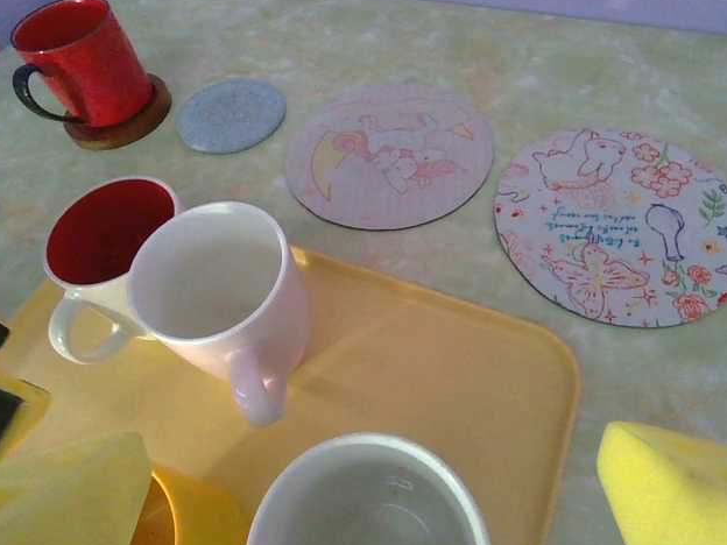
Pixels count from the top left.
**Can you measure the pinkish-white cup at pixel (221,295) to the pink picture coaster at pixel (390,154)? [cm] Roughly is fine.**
19 centimeters.

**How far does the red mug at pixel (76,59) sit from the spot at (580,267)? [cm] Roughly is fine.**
44 centimeters.

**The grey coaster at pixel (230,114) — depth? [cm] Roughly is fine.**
44 centimeters.

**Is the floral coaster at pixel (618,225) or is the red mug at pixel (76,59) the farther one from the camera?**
The red mug.

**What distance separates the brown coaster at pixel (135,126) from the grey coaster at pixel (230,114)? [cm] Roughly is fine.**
9 centimeters.

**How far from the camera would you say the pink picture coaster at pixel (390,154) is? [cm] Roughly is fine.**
39 centimeters.

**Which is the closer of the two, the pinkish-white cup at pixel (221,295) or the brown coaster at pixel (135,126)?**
The pinkish-white cup.

